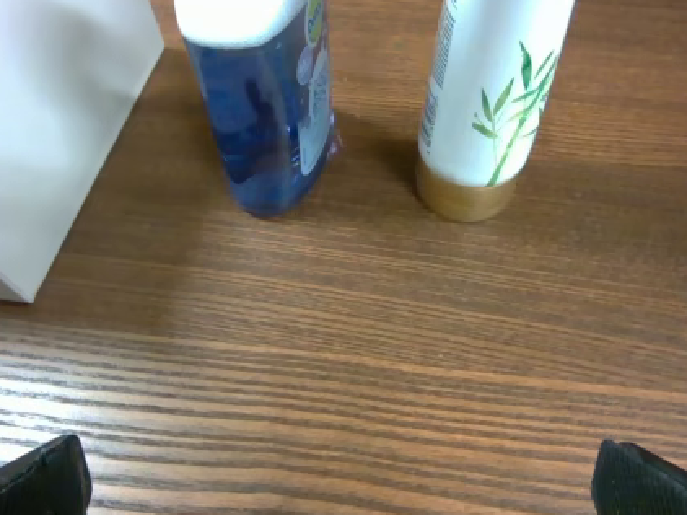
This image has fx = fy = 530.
Two claims: the small Pantene bottle at pixel (507, 13) is to the left of the blue bottle at pixel (253, 26), or the small Pantene bottle at pixel (507, 13) is to the right of the blue bottle at pixel (253, 26), from the camera's view. Which direction appears in the true claim: right or left? Right
If the small Pantene bottle at pixel (507, 13) and the blue bottle at pixel (253, 26) swapped places, which way would the blue bottle at pixel (253, 26) have to move across the image, right or left? Right
